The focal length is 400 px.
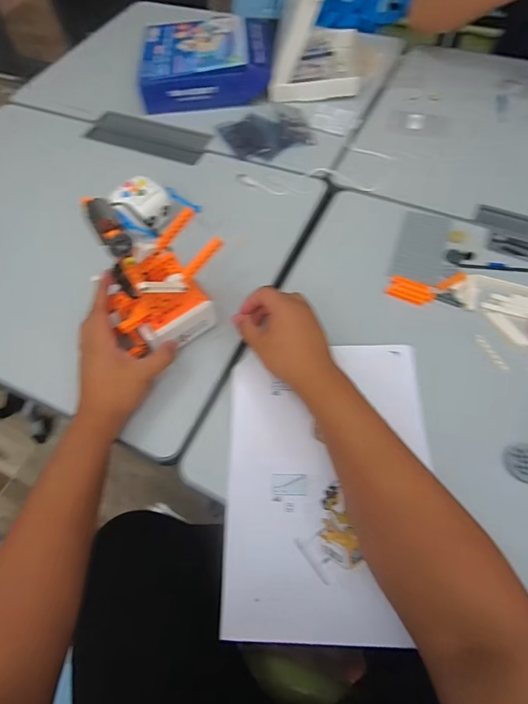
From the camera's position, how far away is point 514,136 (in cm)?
67.0

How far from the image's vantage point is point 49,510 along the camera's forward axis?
342 millimetres

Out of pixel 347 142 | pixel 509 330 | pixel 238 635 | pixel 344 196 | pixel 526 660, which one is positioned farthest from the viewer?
pixel 347 142

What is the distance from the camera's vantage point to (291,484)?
0.41m

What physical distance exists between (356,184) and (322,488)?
0.47 m

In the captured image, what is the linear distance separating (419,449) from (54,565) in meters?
0.37

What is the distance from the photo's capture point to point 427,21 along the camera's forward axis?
2.530 feet

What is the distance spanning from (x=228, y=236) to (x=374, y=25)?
29.68 inches

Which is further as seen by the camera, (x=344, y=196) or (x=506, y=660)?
(x=344, y=196)

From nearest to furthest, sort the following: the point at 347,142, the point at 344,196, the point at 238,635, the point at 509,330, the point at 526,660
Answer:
the point at 526,660 < the point at 238,635 < the point at 509,330 < the point at 344,196 < the point at 347,142

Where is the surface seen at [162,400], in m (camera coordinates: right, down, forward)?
(-0.124, 0.060, 0.477)

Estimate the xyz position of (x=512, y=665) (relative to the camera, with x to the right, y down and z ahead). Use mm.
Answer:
(160, 203, 254)

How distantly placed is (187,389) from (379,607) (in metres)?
0.30

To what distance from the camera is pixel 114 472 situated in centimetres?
102.8

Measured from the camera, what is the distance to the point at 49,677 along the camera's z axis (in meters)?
0.29

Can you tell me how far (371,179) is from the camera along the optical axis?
641mm

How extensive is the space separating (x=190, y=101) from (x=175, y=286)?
50.9 centimetres

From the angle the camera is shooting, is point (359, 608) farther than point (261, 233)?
No

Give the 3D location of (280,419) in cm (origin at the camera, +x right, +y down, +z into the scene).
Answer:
(1.8, 7.8, 44.5)

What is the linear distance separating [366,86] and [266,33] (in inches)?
9.27

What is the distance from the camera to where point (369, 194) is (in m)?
0.62

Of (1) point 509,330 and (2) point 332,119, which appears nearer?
(1) point 509,330

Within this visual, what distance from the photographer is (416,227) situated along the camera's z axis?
1.918 feet
